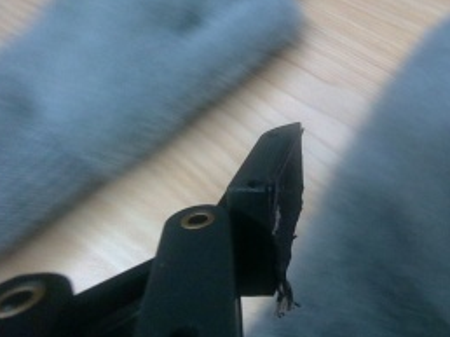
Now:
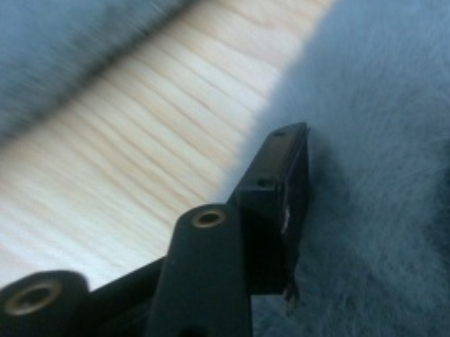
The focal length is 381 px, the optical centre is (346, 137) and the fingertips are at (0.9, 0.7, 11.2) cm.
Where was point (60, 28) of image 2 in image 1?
[167, 87]
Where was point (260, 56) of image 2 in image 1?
[329, 113]
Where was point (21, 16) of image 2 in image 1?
[140, 78]
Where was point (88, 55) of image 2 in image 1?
[188, 108]
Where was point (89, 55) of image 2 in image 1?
[189, 108]
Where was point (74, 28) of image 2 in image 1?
[177, 86]
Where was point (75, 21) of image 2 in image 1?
[179, 81]
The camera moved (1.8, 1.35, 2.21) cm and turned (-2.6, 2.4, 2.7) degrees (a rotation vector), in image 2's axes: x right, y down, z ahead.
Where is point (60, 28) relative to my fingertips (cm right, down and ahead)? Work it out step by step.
In image 1: (167, 87)
Lens distortion: small
With the camera's turn undone = (167, 87) rotated by (2.6, -2.4, -2.7) degrees = (143, 77)
Shift in x = 143 − 60 = 83 px
Pixels from centre = 143 − 346 = -203 px
Depth = (focal length × move right − pixels from centre × move ahead) ÷ shift = (381 × 1.8 − (-203) × 2.21) ÷ 83 = (685.8 − (-448.63)) ÷ 83 = 1134.43 ÷ 83 = 13.7 cm
Right of the camera = (x − centre x) × depth ÷ focal length = (60 − 346) × 13.7 ÷ 381 = -10.3 cm
Down from the camera = (y − centre y) × depth ÷ focal length = (28 − 137) × 13.7 ÷ 381 = -3.9 cm
Offset = (right, down, depth) − fingertips = (-10.3, -3.9, 13.7) − (0.9, 0.7, 11.2) = (-11.2, -4.6, 2.5) cm
If I closed now, would that point be between the fingertips? no
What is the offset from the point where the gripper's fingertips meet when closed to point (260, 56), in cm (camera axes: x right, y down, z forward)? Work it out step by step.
In image 1: (329, 113)
Lens distortion: small
With the camera's turn undone = (329, 113) rotated by (2.6, -2.4, -2.7) degrees = (311, 97)
Shift in x = 311 − 260 = 51 px
Pixels from centre = 311 − 346 = -35 px
Depth = (focal length × move right − pixels from centre × move ahead) ÷ shift = (381 × 1.8 − (-35) × 2.21) ÷ 51 = (685.8 − (-77.35)) ÷ 51 = 763.15 ÷ 51 = 15.0 cm
Right of the camera = (x − centre x) × depth ÷ focal length = (260 − 346) × 15.0 ÷ 381 = -3.4 cm
Down from the camera = (y − centre y) × depth ÷ focal length = (56 − 137) × 15.0 ÷ 381 = -3.2 cm
Offset = (right, down, depth) − fingertips = (-3.4, -3.2, 15.0) − (0.9, 0.7, 11.2) = (-4.3, -3.9, 3.8) cm
If I closed now, would that point be between the fingertips? no
